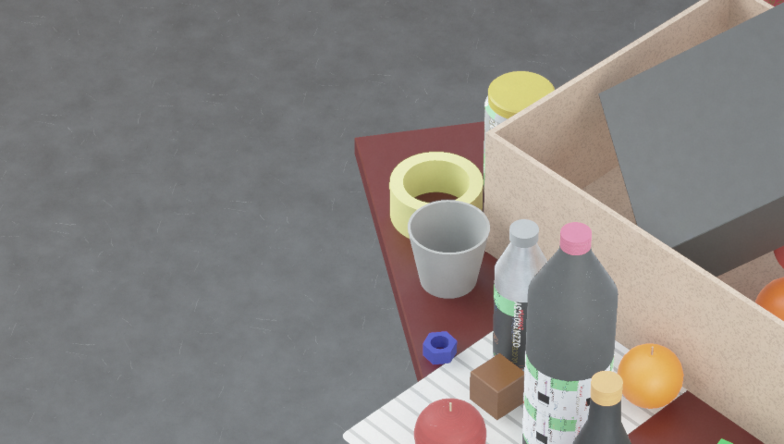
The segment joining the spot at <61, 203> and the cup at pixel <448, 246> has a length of 1.39 m.
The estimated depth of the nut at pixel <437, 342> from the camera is 2.77 m.
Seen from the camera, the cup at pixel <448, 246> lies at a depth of 2.87 m.
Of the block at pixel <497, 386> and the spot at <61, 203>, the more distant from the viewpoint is the spot at <61, 203>.
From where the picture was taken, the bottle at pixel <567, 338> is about 2.48 m away.
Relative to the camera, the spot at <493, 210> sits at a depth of 2.85 m.
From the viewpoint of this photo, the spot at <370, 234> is 4.06 m away.
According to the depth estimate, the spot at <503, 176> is 2.80 m from the camera.
